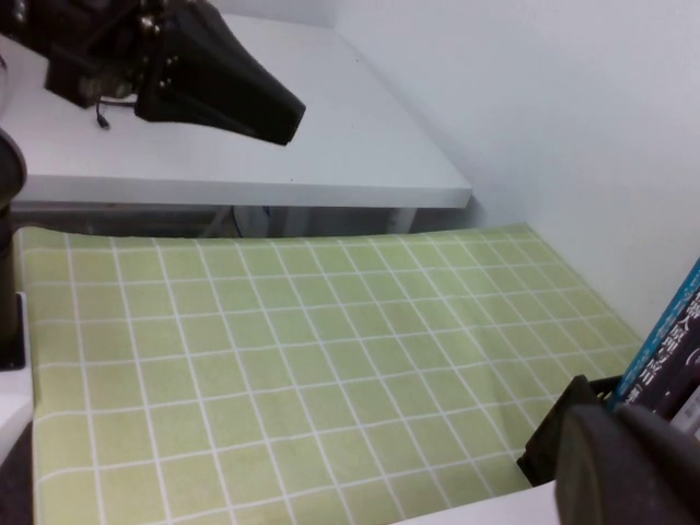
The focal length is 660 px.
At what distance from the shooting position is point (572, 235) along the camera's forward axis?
0.859 meters

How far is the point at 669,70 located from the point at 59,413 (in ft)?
2.262

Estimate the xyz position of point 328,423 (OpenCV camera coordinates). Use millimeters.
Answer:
(-11, 135, 578)

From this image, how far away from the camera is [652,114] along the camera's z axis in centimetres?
74.0

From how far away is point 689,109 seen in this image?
70.1 centimetres

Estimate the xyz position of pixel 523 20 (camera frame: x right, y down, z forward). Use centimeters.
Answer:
(24.6, -33.9, 90.2)

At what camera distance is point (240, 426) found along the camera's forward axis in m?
0.556

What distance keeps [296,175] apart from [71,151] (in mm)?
271

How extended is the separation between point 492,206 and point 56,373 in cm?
65.6

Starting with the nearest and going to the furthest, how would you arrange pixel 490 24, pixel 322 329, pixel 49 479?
pixel 49 479
pixel 322 329
pixel 490 24

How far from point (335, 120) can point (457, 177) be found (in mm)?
208

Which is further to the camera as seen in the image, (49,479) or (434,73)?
(434,73)

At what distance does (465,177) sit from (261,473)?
636mm

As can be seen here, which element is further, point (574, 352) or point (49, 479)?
point (574, 352)

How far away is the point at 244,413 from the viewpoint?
567mm

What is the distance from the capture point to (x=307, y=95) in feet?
3.471

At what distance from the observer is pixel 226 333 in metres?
0.635

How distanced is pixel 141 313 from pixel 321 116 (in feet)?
1.636

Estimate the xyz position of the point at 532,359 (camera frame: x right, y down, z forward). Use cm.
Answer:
(20.1, 9.5, 70.1)

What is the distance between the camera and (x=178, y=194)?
2.604 feet

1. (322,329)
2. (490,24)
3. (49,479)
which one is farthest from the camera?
(490,24)

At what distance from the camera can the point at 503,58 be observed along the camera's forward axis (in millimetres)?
941

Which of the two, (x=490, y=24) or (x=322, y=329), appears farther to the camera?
(x=490, y=24)
